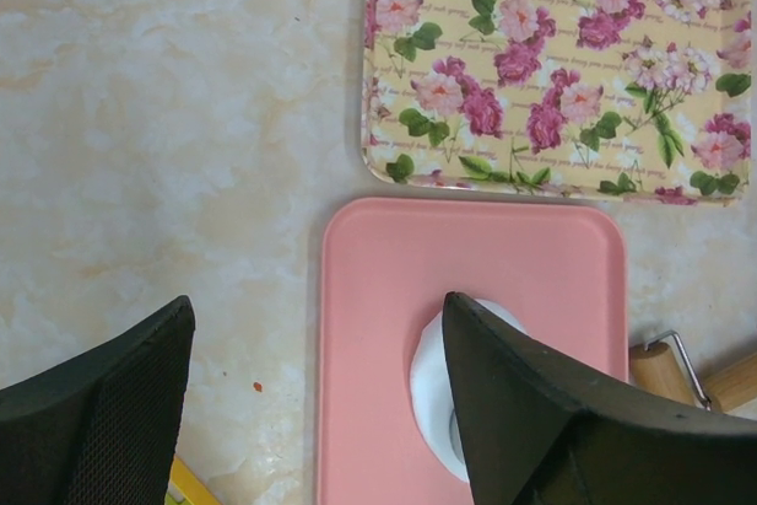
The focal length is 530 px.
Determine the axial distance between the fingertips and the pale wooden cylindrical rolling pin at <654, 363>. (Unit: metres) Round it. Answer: Still 0.09 metres.
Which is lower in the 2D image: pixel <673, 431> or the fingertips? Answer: In the 2D image, pixel <673, 431> appears lower than the fingertips.
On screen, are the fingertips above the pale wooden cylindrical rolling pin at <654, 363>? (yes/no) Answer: Yes.
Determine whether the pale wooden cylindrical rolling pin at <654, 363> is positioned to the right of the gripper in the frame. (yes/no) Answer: yes
